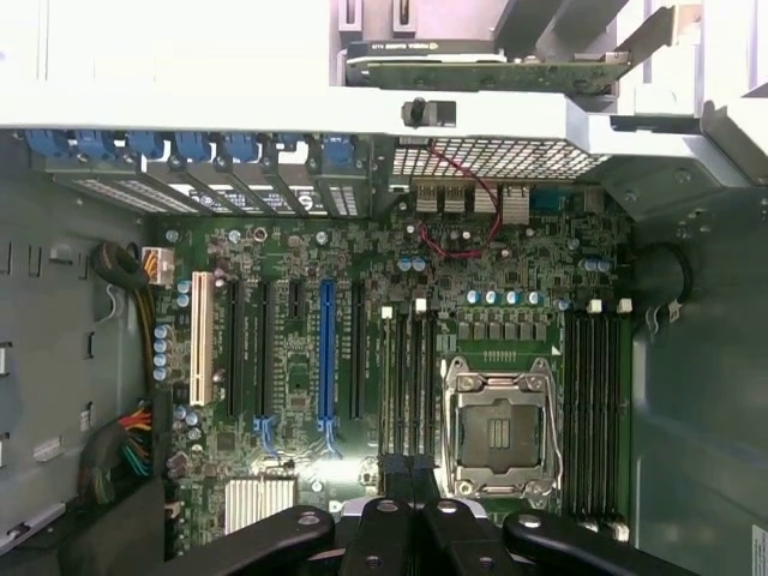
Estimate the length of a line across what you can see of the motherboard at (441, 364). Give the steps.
True span: about 31.8 cm
Endpoints: (159, 386), (625, 350)
Span in pixels = sqrt((625 - 159)^2 + (386 - 350)^2) = 467 px
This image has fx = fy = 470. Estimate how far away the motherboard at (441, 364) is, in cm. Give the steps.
Depth = focal length * true span / span in pixels = 470 * 31.8 / 467 = 32.0 cm
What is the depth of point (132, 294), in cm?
30.4
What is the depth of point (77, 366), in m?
0.248
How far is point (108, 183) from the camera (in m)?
0.228
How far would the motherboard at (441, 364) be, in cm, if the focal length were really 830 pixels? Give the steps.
Depth = focal length * true span / span in pixels = 830 * 31.8 / 467 = 56.5 cm
